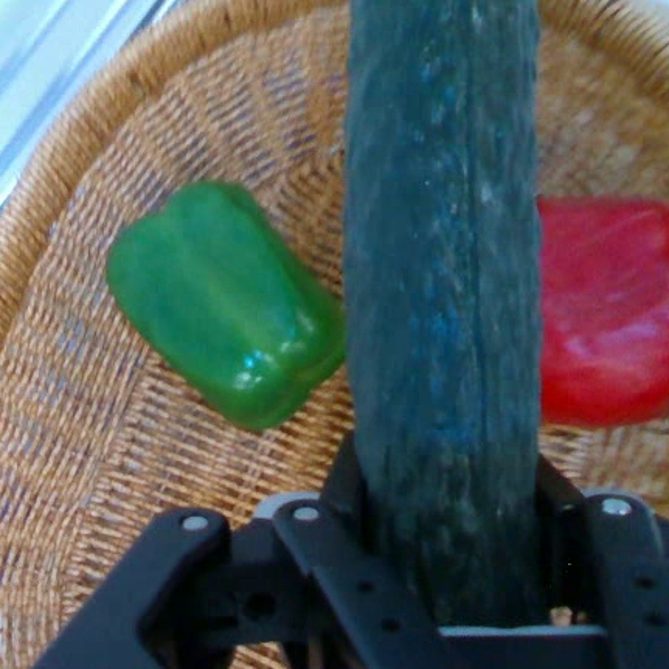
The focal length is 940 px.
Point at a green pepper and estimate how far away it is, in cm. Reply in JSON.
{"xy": [228, 303], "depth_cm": 31.6}
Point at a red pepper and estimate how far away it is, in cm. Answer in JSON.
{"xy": [615, 311], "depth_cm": 28.0}
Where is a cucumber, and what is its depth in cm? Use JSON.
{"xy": [444, 256], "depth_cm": 14.4}
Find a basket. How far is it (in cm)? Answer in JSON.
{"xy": [27, 460], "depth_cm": 36.3}
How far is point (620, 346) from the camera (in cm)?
27.8
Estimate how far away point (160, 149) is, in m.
0.37
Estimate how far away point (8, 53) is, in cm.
46.4
